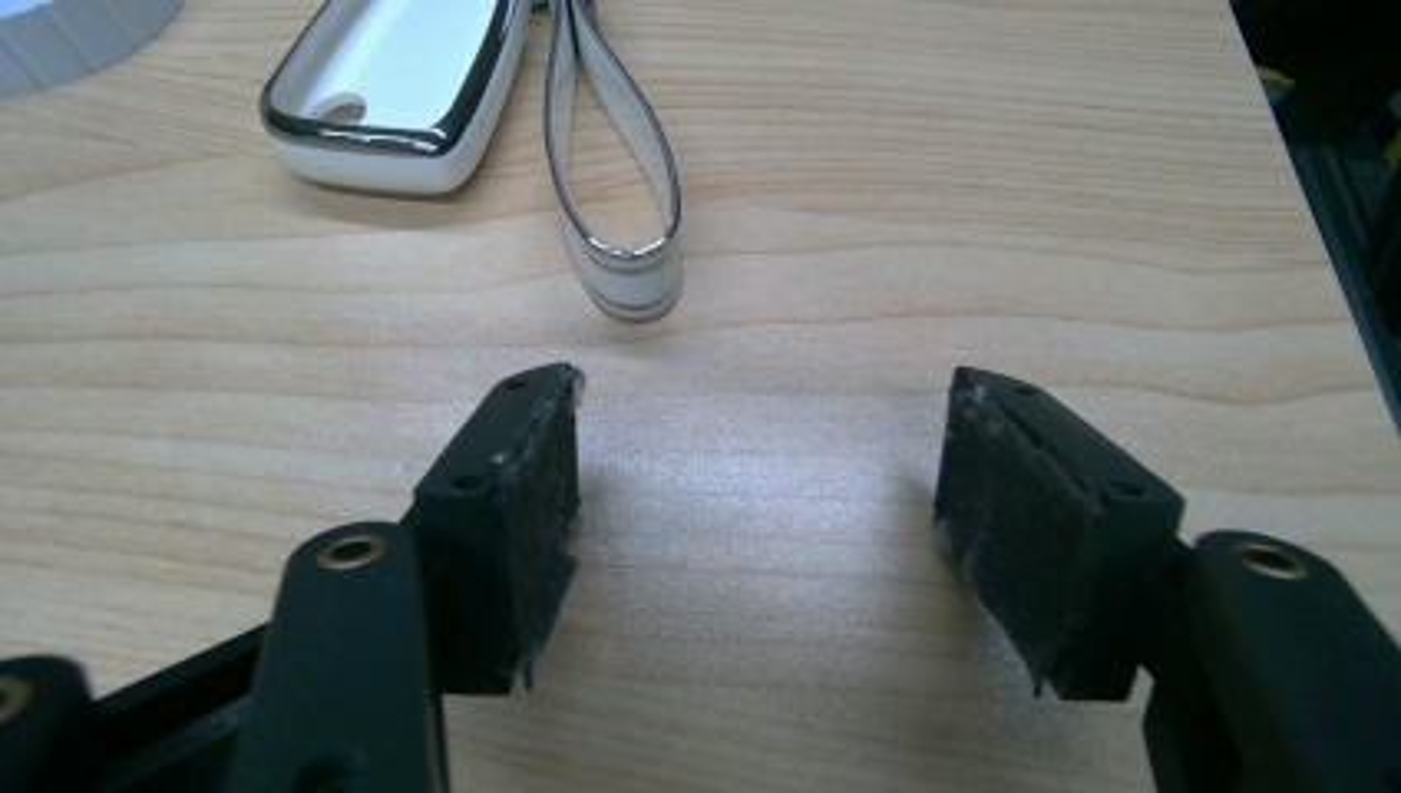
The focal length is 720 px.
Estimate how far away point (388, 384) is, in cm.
11.9
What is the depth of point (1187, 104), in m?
0.15
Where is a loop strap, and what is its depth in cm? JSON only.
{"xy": [629, 275], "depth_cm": 11.6}
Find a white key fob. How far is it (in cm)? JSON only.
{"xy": [388, 90], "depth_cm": 13.7}
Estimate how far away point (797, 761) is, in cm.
9.2
